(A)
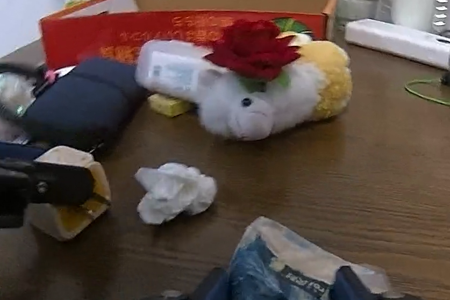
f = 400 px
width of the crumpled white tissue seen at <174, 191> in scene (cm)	2.9
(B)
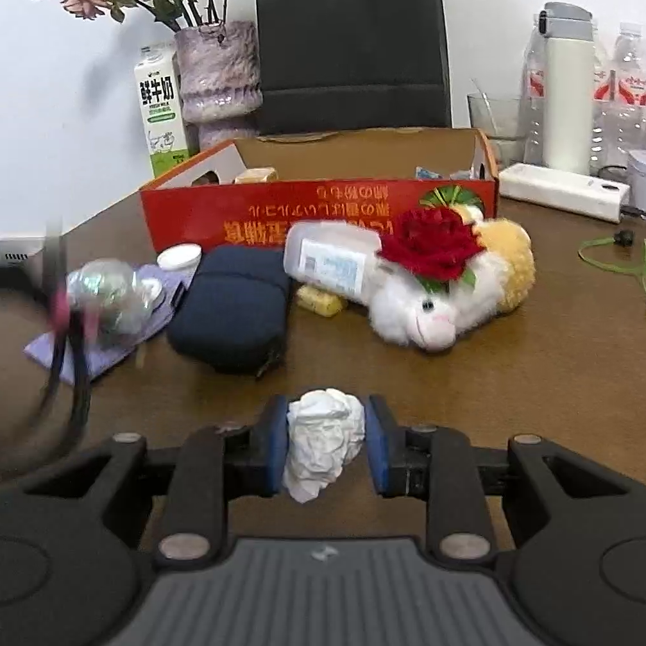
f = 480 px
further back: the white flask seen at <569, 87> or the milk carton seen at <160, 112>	milk carton
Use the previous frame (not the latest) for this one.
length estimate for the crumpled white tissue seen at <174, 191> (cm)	4.2
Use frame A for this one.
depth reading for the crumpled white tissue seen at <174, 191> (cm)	20.2
